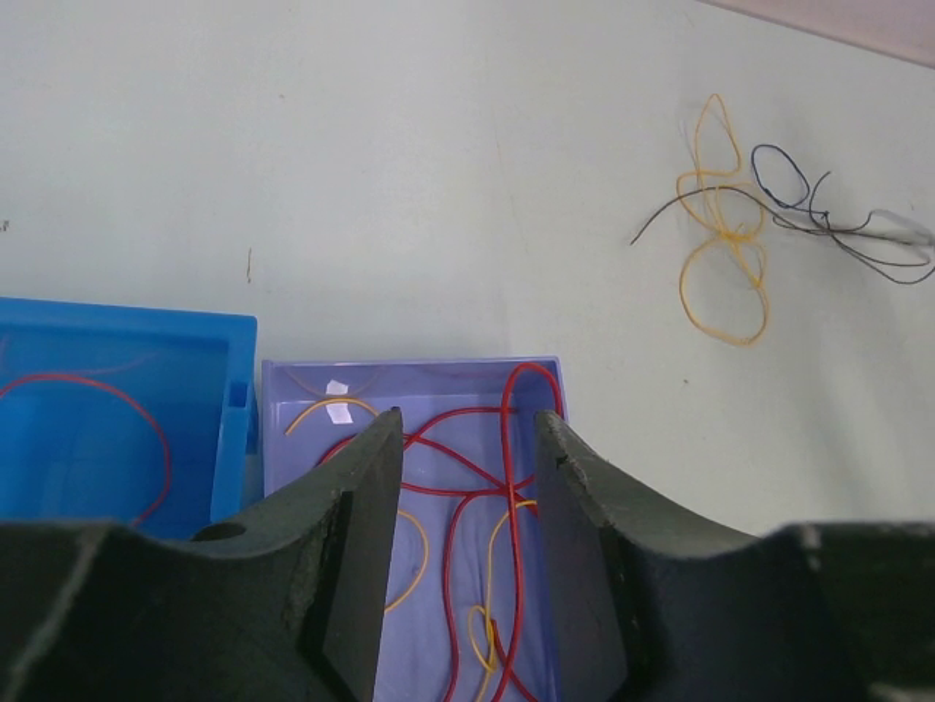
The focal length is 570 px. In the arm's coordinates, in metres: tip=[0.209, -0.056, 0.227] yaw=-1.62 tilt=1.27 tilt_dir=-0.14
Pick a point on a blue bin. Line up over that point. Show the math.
Blue bin: pixel (82, 454)
Going straight down, the gripper lands at: (365, 511)
Offset right in the picture ≈ -0.156 m
Offset up in the picture ≈ 0.025 m
Picture right, in the arm's axes = (cos(yaw), sin(yaw)) = (cos(-1.62), sin(-1.62)) = (-0.049, -0.999)
Picture up, in the arm's axes = (-sin(yaw), cos(yaw)) = (0.999, -0.049)
Move = offset right × picture right + offset up × picture up = -0.156 × (-0.049, -0.999) + 0.025 × (0.999, -0.049) = (0.033, 0.155) m
Goal = tip + move = (0.209, -0.056) + (0.033, 0.155) = (0.242, 0.099) m
Length of the move = √(0.033² + 0.155²) = 0.158 m
Already lined up (within 0.02 m)? 0.158 ≥ 0.02, so no
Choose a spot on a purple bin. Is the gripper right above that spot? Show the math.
Purple bin: pixel (427, 388)
Going straight down, the gripper lands at: (365, 511)
Offset right in the picture ≈ 0.033 m
Offset up in the picture ≈ 0.077 m
Picture right, in the arm's axes = (cos(yaw), sin(yaw)) = (cos(-1.62), sin(-1.62)) = (-0.049, -0.999)
Picture up, in the arm's axes = (-sin(yaw), cos(yaw)) = (0.999, -0.049)
Move = offset right × picture right + offset up × picture up = 0.033 × (-0.049, -0.999) + 0.077 × (0.999, -0.049) = (0.075, -0.037) m
Goal = tip + move = (0.209, -0.056) + (0.075, -0.037) = (0.284, -0.093) m
Length of the move = √(0.075² + (-0.037)²) = 0.084 m
Lined up (within 0.02 m)? 0.084 ≥ 0.02, so no
